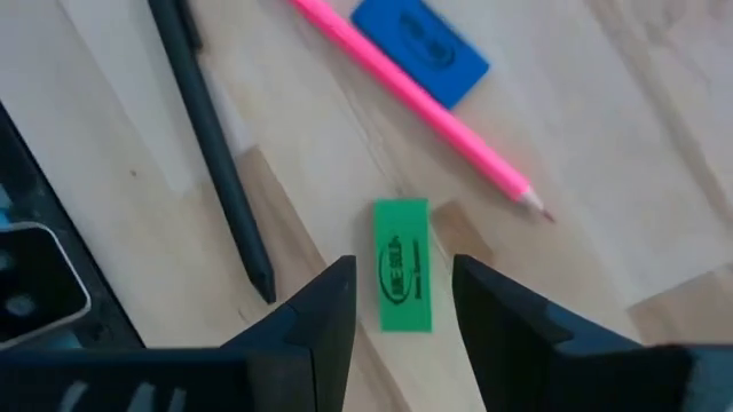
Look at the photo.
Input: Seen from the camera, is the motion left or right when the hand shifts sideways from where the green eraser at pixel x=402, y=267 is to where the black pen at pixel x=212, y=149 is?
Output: Left.
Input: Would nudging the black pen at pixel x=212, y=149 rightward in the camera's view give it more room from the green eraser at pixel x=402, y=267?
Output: No.
